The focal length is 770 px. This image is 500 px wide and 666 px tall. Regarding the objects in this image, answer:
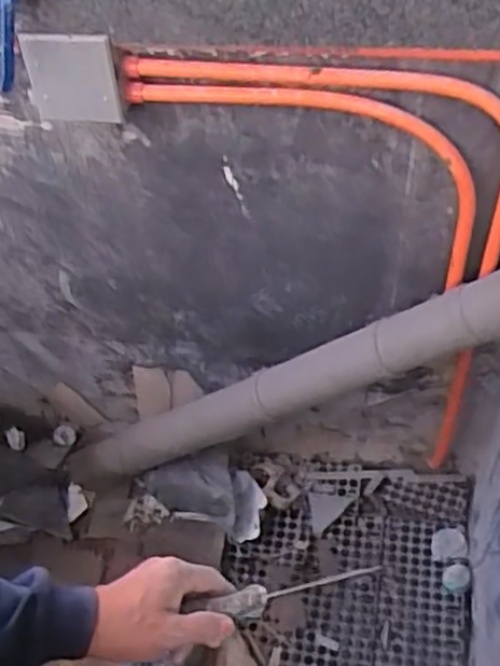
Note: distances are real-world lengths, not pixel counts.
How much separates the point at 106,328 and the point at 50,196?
0.343 m

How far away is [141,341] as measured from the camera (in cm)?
155.3

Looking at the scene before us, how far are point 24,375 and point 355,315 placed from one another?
76.4cm

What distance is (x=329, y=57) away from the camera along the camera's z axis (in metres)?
1.001

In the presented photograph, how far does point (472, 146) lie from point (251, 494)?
0.886 meters

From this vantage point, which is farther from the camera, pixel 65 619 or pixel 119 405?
pixel 119 405

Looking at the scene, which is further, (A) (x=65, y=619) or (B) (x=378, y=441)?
(B) (x=378, y=441)

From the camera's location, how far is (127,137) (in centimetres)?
114.7

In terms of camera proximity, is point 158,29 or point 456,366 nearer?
point 158,29

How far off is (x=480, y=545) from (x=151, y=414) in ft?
2.424

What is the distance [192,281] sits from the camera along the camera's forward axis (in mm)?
1405

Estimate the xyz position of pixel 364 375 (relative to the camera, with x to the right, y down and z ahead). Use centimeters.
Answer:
(19.0, 7.3, 129.5)

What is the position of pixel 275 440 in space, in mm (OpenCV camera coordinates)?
(58, 253, 1794)

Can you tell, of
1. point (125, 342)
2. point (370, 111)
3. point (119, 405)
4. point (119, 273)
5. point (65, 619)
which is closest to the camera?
point (65, 619)

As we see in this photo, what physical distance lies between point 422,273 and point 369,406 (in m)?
0.396

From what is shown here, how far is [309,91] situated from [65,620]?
764 millimetres

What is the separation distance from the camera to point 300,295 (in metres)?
1.392

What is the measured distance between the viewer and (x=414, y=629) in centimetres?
151.9

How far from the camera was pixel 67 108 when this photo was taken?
1.040 metres

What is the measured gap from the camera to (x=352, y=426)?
168.6cm

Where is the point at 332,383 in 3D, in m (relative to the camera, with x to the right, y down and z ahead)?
(0.142, 0.089, 1.343)

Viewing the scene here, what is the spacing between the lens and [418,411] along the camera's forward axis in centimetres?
160.1

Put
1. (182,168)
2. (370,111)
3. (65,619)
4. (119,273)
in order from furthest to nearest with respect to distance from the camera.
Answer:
(119,273) → (182,168) → (370,111) → (65,619)
